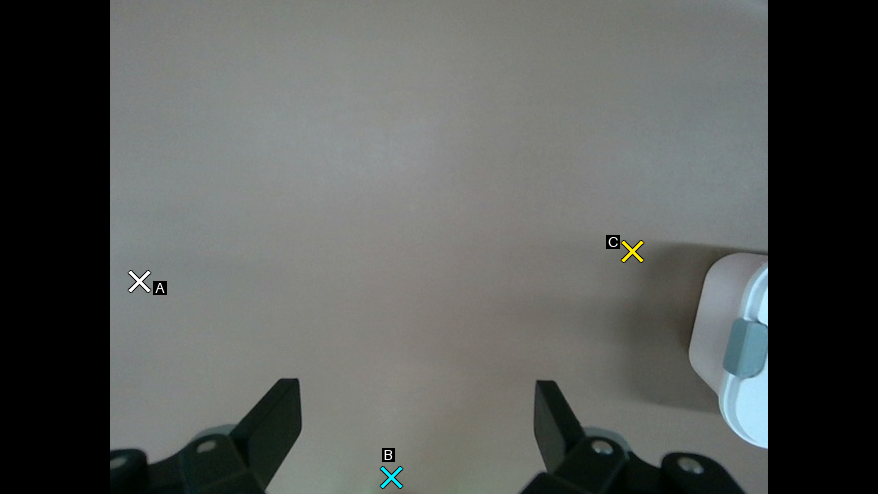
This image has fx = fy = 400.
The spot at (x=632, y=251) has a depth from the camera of 595 mm.
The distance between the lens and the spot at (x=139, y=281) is 681 mm.
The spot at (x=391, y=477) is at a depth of 690 mm.
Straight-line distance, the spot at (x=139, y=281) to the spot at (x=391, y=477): 552 mm.
